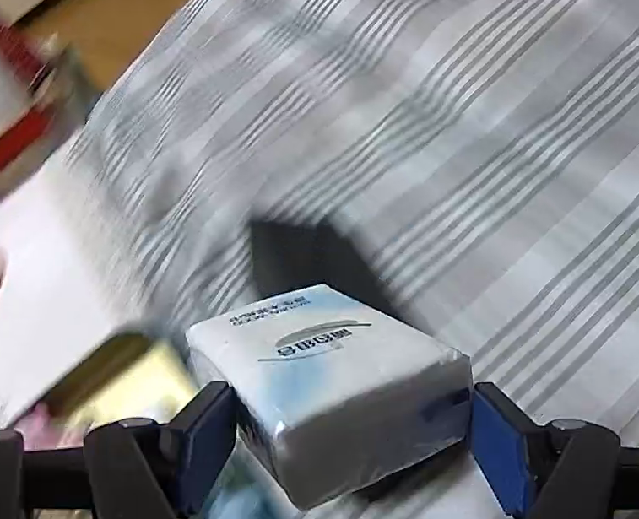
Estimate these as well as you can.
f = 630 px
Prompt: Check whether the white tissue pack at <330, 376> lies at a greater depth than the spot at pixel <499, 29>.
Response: no

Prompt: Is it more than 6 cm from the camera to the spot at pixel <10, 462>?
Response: yes

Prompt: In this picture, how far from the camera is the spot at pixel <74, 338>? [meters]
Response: The depth is 0.575 m.

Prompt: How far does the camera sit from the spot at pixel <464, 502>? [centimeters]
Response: That's 26.7 cm.

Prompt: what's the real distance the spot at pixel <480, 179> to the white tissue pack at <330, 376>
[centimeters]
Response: Best guess: 27.0 cm.

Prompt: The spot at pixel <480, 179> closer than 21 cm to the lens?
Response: no

